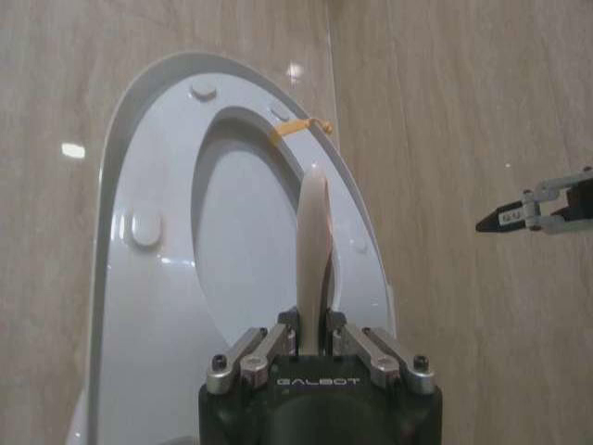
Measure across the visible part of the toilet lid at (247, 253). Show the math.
Actual size ≈ 37.3 cm
Opposite edges: (96, 245), (380, 260)
Size in pixels = √((380 - 96)² + (260 - 245)²) = 284 px
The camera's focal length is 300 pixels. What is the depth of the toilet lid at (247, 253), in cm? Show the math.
Distance = focal length · actual size / size in pixels = 300 · 37.3 / 284 = 39.4 cm
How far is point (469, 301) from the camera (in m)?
0.691
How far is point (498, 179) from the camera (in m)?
0.641
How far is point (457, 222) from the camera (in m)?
0.718
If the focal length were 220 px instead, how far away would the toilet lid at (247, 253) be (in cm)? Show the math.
Distance = focal length · actual size / size in pixels = 220 · 37.3 / 284 = 28.9 cm
